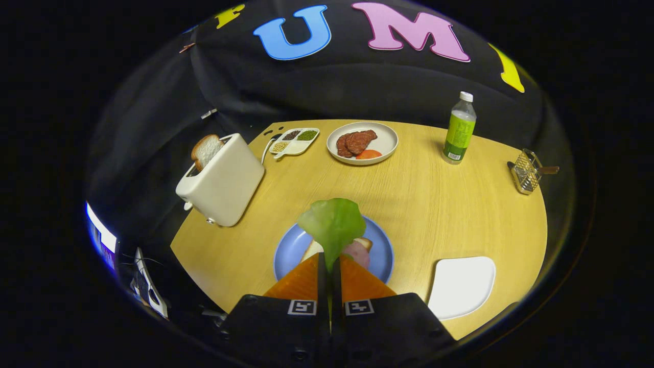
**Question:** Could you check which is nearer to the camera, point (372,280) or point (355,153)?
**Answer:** Point (372,280).

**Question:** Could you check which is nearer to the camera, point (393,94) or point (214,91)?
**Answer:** Point (393,94).

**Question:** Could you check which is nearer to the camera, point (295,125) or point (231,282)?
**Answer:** Point (231,282).

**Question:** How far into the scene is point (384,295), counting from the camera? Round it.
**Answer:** 8 cm.

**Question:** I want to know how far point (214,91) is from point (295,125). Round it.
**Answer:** 59 cm.

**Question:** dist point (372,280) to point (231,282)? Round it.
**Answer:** 33 cm.

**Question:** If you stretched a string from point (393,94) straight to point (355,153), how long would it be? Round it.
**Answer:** 33 cm.

